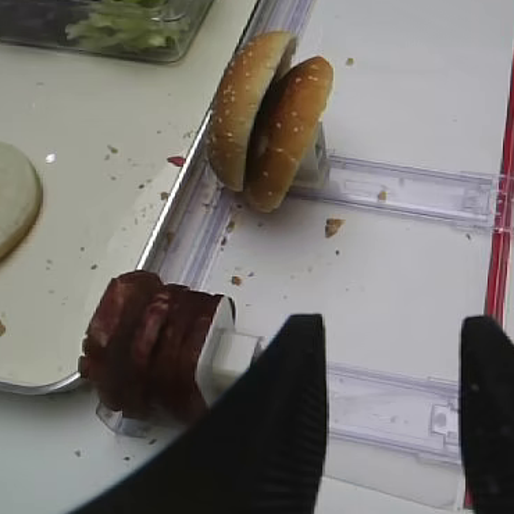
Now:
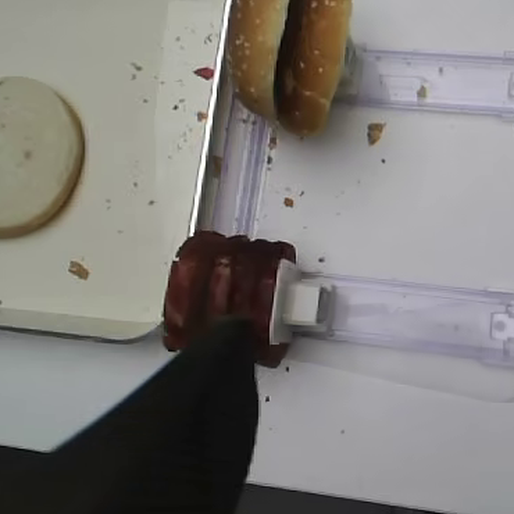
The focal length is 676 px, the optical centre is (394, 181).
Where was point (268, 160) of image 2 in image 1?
[223, 241]
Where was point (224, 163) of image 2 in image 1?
[176, 237]
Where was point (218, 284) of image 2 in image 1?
[152, 316]
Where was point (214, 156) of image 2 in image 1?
[168, 231]
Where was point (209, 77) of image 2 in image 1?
[179, 164]
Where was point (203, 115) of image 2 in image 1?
[166, 195]
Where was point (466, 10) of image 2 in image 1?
[428, 137]
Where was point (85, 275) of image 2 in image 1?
[0, 332]
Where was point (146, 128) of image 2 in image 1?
[108, 201]
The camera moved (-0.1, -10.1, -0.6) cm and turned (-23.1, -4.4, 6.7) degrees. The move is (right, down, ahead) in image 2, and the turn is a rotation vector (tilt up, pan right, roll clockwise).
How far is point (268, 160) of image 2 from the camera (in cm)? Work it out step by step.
In image 1: (223, 241)
Lens distortion: small
With the camera's turn undone = (223, 241) rotated by (23.1, 4.4, -6.7) degrees = (264, -20)
Disparity in y = -20 - 160 = -180 px
Pixels from centre = -20 - 181 = -201 px
Depth = (focal length * move down - pixels from centre * move ahead) / disparity = (676 * (-10.1) - (-201) * (-0.6)) / (-180) = (-6827.6 - 120.6) / (-180) = -6948.2 / (-180) = 38.6 cm
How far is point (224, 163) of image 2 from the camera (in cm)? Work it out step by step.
In image 1: (176, 237)
Lens distortion: small
With the camera's turn undone = (176, 237) rotated by (23.1, 4.4, -6.7) degrees = (217, -18)
Disparity in y = -18 - 163 = -181 px
Pixels from centre = -18 - 181 = -199 px
Depth = (focal length * move down - pixels from centre * move ahead) / disparity = (676 * (-10.1) - (-199) * (-0.6)) / (-181) = (-6827.6 - 119.4) / (-181) = -6947 / (-181) = 38.4 cm
